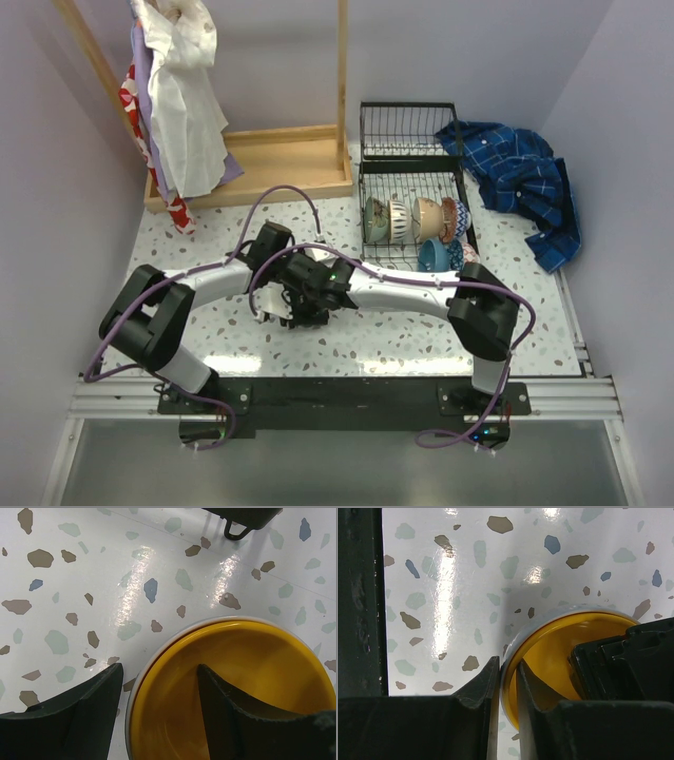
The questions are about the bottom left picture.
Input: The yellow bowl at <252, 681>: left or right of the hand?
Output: Right.
